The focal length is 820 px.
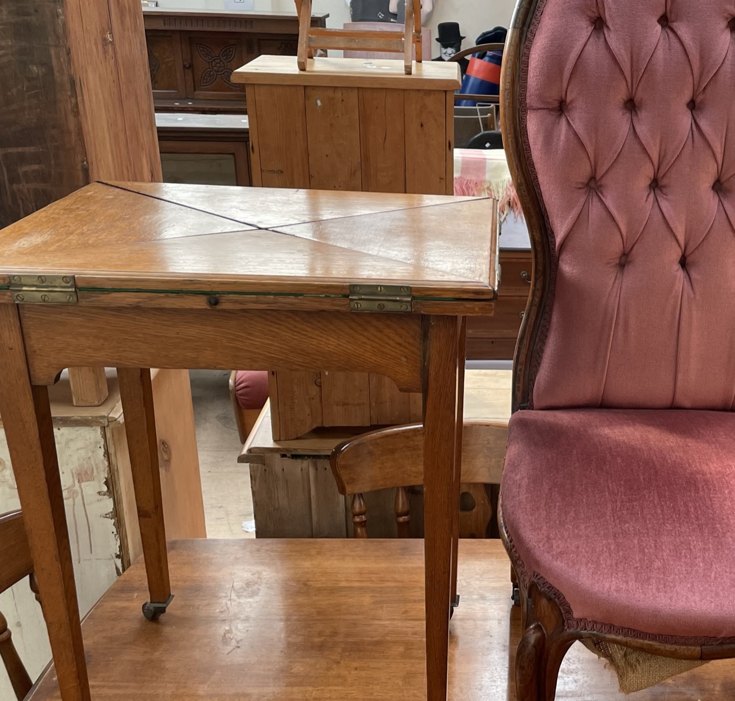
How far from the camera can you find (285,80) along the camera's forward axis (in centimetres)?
146

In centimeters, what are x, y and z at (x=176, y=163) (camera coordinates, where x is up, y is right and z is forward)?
(77, -78, 340)

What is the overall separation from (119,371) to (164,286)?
42cm

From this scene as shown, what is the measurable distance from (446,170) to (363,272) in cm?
77

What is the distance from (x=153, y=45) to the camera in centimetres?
432

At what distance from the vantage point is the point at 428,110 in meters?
1.50

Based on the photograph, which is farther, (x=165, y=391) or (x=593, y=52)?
(x=165, y=391)

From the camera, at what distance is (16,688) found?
125 centimetres

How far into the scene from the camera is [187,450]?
1.77 meters

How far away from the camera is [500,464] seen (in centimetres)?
146

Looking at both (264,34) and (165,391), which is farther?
(264,34)

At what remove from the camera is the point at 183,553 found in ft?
4.90

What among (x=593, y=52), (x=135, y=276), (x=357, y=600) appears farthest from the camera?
(x=357, y=600)

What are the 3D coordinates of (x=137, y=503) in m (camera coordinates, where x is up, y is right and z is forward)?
(-0.24, -0.36, 1.31)

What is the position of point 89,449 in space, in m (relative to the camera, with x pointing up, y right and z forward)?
(-0.17, -0.48, 1.45)

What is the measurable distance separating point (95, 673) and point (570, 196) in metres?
0.97

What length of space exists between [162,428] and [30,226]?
0.67m

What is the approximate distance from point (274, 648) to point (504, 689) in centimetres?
35

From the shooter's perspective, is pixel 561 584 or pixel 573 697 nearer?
pixel 561 584

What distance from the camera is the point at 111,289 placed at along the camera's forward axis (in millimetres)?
833

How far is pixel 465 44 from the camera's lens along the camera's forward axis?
5.59m

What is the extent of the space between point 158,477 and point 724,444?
2.71 feet

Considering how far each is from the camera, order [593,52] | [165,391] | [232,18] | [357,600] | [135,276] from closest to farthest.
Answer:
[135,276] < [593,52] < [357,600] < [165,391] < [232,18]
